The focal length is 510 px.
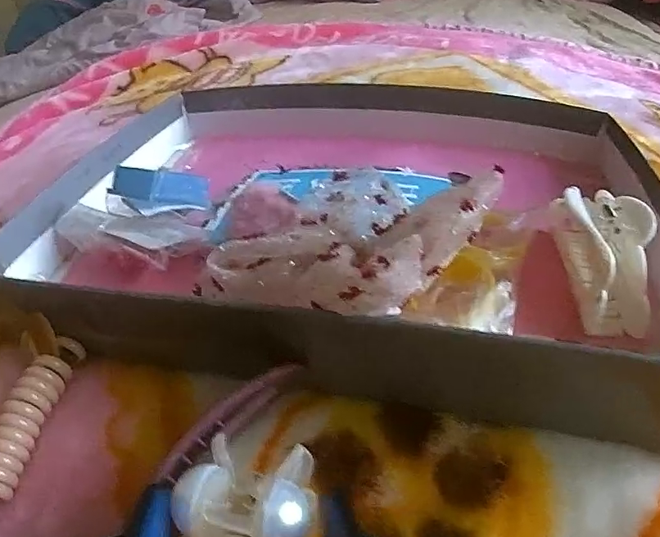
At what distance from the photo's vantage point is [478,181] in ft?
0.543

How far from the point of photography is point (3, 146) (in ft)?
1.431

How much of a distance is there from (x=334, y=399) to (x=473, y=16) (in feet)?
3.035

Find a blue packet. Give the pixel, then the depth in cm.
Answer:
[160, 188], 22.6 cm

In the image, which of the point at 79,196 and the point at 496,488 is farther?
the point at 79,196

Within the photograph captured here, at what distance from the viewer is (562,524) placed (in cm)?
12.3

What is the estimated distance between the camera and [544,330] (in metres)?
0.180

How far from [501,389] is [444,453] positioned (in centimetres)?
2.6

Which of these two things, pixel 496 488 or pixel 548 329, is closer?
pixel 496 488

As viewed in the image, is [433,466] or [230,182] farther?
[230,182]

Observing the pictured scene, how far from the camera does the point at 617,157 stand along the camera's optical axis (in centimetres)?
26.6

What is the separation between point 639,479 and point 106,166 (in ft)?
1.005

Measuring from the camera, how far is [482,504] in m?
0.130

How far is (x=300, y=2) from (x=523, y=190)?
106.1 centimetres

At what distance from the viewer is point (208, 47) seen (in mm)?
617

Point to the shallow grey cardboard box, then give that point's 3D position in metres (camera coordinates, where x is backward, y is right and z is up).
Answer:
(496, 372), at (-0.136, 0.048, -0.027)

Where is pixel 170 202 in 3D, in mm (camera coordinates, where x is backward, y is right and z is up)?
(-232, -74, 33)

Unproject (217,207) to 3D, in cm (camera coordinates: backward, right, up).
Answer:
(-26.8, -6.0, 3.4)

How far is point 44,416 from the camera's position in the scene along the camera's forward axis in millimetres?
161
